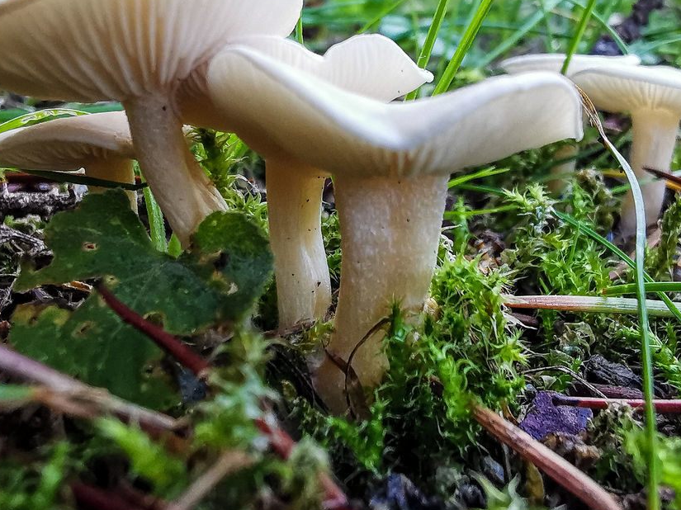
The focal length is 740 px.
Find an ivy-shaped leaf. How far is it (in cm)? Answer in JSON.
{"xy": [138, 287], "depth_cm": 9.3}
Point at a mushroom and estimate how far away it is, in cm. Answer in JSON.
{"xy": [130, 43], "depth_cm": 8.9}
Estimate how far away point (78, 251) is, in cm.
9.5
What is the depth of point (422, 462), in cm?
9.1
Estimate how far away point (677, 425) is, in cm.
10.0
